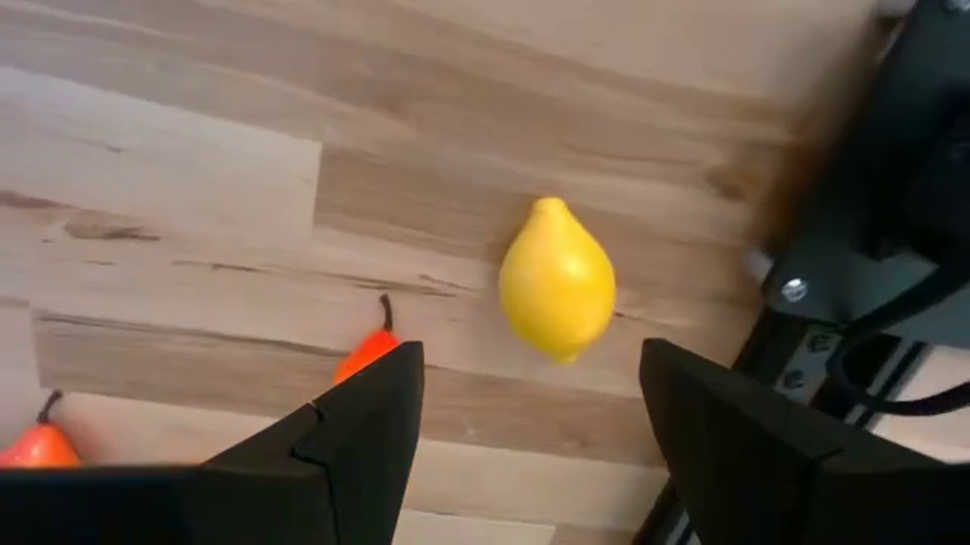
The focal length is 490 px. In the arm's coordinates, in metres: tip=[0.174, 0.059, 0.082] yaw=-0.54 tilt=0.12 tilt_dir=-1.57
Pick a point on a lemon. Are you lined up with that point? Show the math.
Lemon: pixel (560, 280)
Going straight down, the gripper lands at: (506, 210)
Gap right in the image ≈ 0.016 m
Gap up in the image ≈ -0.014 m
Image right, in the arm's axes = (cos(yaw), sin(yaw)) = (cos(-0.54), sin(-0.54)) = (0.858, -0.514)
Image up, in the arm's axes = (-sin(yaw), cos(yaw)) = (0.514, 0.858)
Move = gap right * image right + gap up * image up = 0.016 * (0.858, -0.514) + (-0.014) * (0.514, 0.858) = (0.007, -0.020) m
Goal = tip + move = (0.174, 0.059) + (0.007, -0.020) = (0.181, 0.039) m
Length of the move = sqrt(0.007^2 + (-0.020)^2) = 0.021 m
Lined up (within 0.02 m)? 0.021 >= 0.02, so no
